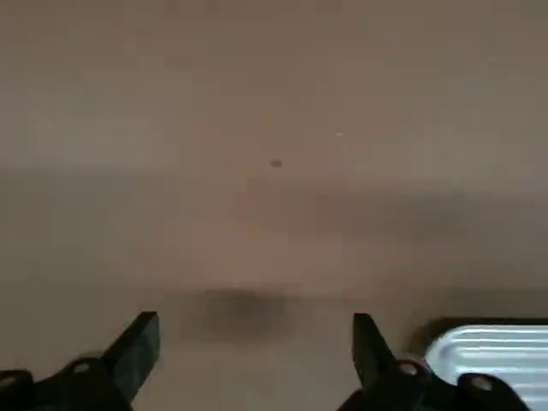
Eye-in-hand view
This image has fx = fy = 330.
Input: Does the surface at (x=311, y=270) sit beyond the 0.3 m mark from the camera? Format: JSON
Output: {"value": false}
Input: What is the distance between the camera and the tray @ (x=497, y=360)? [metres] Format: JSON
Output: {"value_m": 0.204}
Input: Distance of the surface at (x=493, y=57) from the lens? [metres] Format: JSON
Output: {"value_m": 0.191}
Input: Judging from the image, how far is the surface at (x=252, y=173) from the tray @ (x=497, y=360)? [metres] Format: JSON
Output: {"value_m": 0.190}
Input: What is the distance between the surface at (x=350, y=311) and the surface at (x=167, y=291), measured point to point? [metres] Format: JSON
Output: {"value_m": 0.110}
